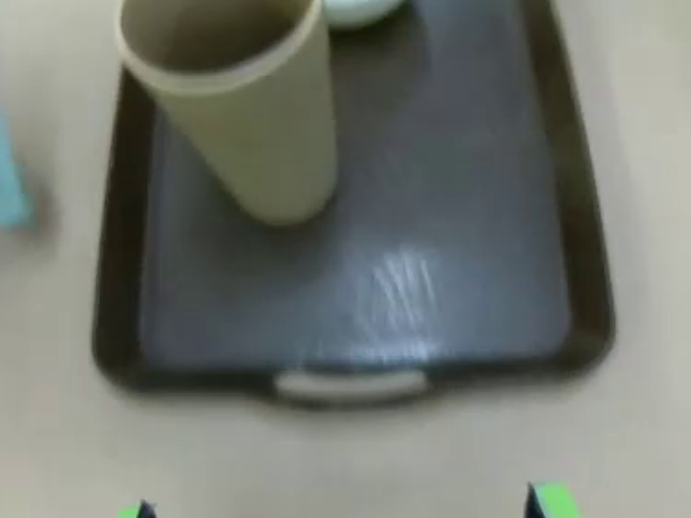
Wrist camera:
<question>Tell me if the point at 284,461 is beyond 20 centimetres from the camera. (Y/N)</question>
<answer>Y.</answer>
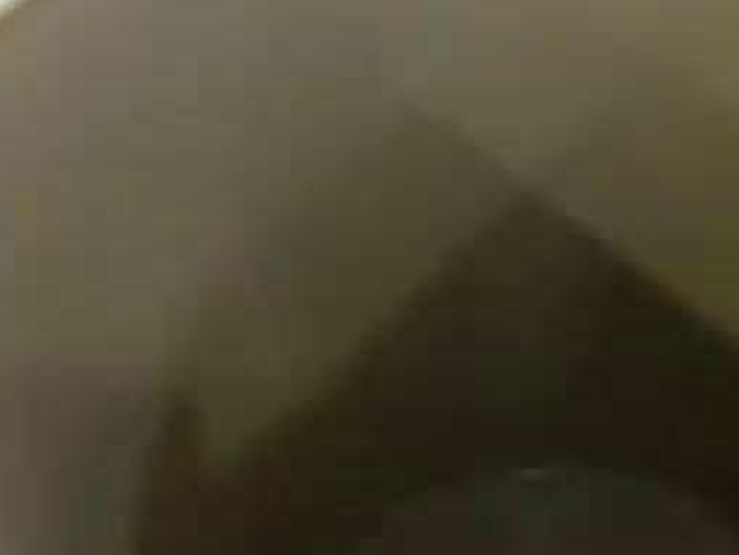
<question>Tell me if the cup at 504,366 is beyond 10 centimetres from the camera. (Y/N)</question>
<answer>Y.</answer>
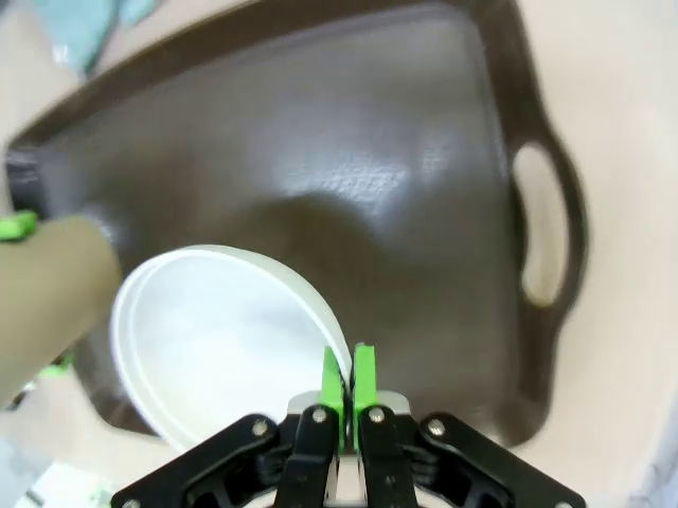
<question>Tell me if the white bowl at 217,332 is beyond 9 centimetres from the camera. (Y/N)</question>
<answer>Y.</answer>
